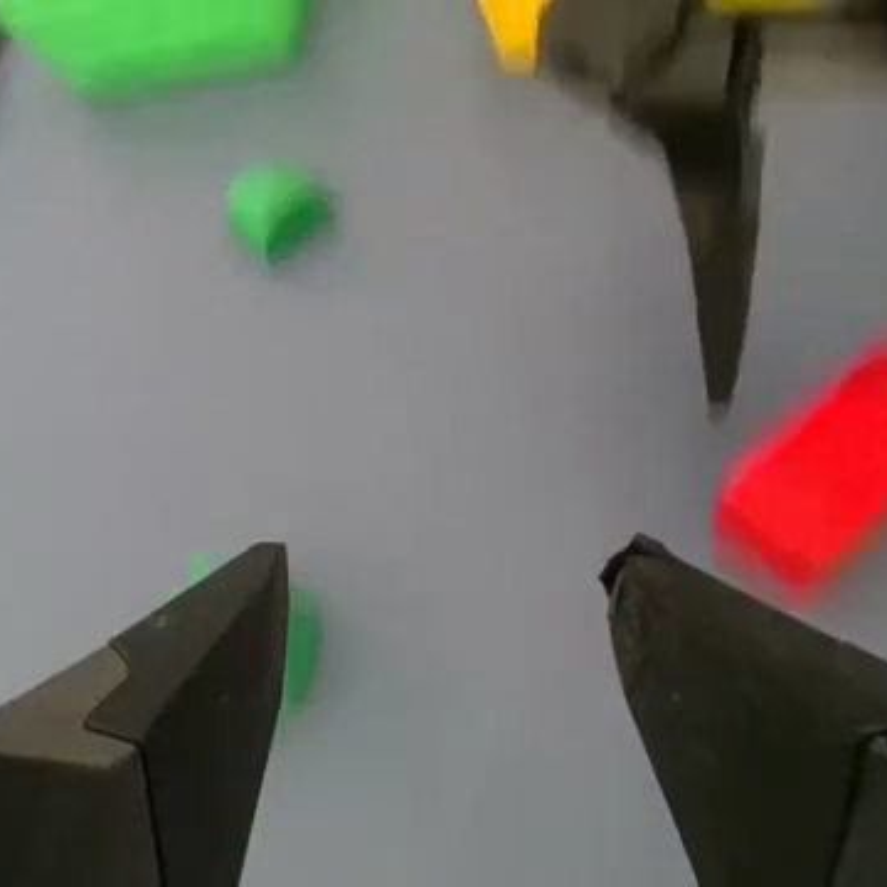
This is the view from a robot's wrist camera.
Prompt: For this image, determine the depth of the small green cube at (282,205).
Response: roughly 30.6 centimeters

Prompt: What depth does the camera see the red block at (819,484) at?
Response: roughly 18.7 centimeters

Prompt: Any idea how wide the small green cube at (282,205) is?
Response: roughly 3.7 centimeters

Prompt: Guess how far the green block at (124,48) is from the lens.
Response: roughly 39.3 centimeters

